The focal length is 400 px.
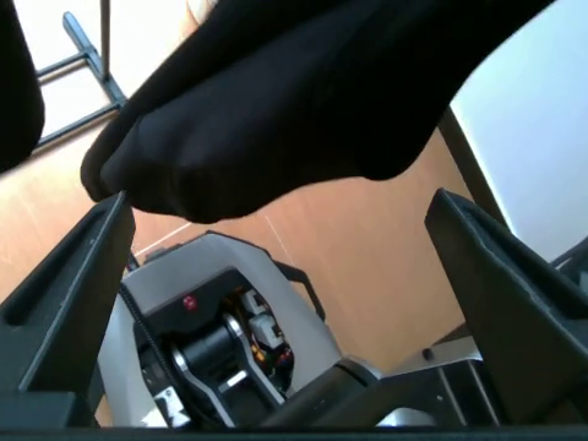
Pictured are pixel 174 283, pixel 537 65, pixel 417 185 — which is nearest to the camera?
pixel 174 283

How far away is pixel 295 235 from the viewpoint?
50.09 inches

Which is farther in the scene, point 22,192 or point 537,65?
point 537,65

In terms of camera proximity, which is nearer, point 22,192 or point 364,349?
point 22,192

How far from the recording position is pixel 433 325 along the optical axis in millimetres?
1506

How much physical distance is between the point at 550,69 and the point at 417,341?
94.3 cm

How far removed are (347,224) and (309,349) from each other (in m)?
0.478

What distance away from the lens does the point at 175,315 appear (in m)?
0.861

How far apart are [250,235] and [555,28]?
1.006 metres

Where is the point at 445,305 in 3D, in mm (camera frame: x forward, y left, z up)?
(1536, -552, -314)

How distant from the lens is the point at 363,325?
1368 millimetres

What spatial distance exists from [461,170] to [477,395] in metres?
1.356

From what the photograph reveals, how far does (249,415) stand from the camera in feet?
2.836

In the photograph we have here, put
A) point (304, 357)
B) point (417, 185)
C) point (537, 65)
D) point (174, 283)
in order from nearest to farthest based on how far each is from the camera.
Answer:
1. point (174, 283)
2. point (304, 357)
3. point (537, 65)
4. point (417, 185)

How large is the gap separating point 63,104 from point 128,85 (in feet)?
0.598

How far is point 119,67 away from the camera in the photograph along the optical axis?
1075 millimetres

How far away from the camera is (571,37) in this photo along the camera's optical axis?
44.39 inches

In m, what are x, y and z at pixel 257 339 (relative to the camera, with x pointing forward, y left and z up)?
(1.058, 0.099, -0.317)

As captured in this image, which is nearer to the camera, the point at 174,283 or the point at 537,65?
the point at 174,283

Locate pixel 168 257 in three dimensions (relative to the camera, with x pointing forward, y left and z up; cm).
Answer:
(86.6, 28.1, -8.2)

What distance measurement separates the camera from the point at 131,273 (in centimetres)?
82.7

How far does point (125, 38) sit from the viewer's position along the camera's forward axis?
1.087 metres

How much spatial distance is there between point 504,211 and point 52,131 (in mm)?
1538
